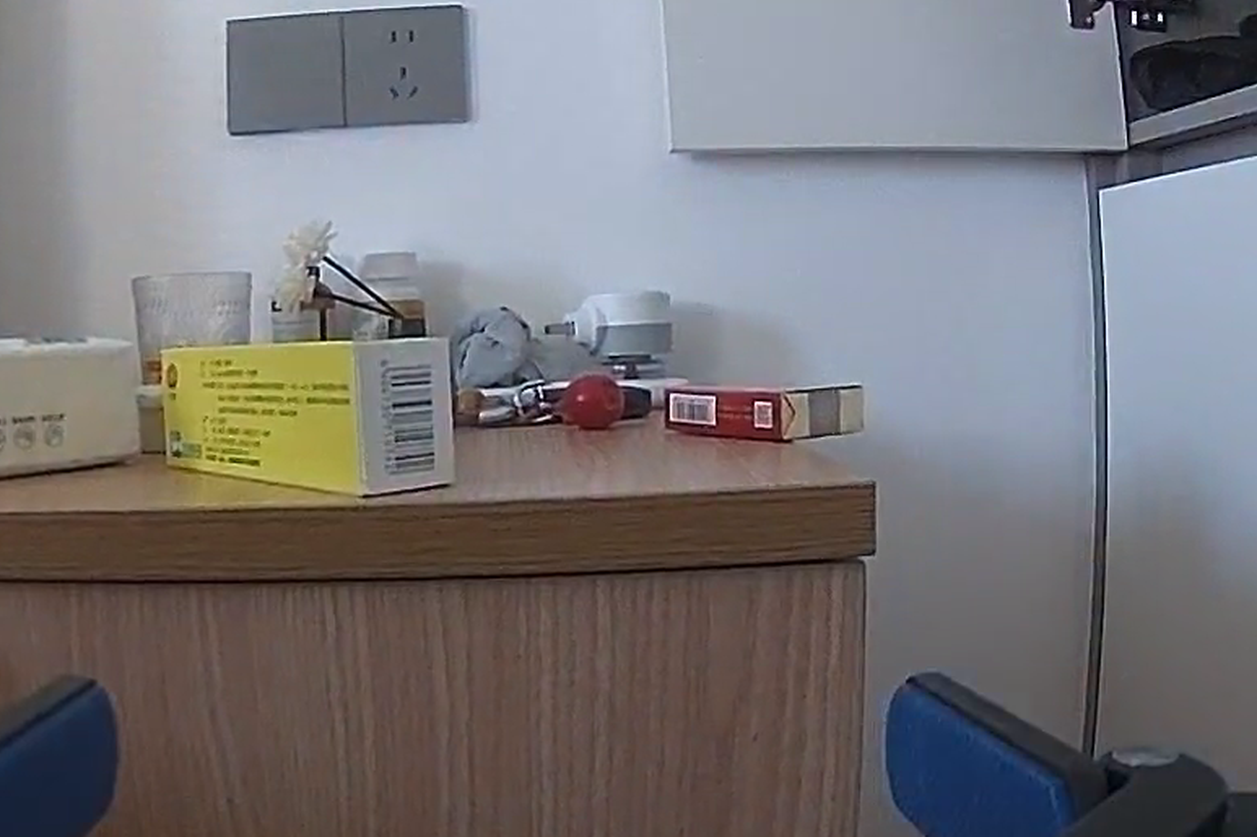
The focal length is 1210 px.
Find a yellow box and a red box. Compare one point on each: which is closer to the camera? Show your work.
Yellow box: at (334, 415), depth ≈ 40.9 cm
Red box: at (740, 415), depth ≈ 53.1 cm
Comparison: 40.9 < 53.1
Answer: yellow box
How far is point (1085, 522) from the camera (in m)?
0.846
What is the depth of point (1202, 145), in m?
0.709
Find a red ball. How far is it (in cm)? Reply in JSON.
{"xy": [595, 400], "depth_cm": 61.7}
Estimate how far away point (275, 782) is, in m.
0.404
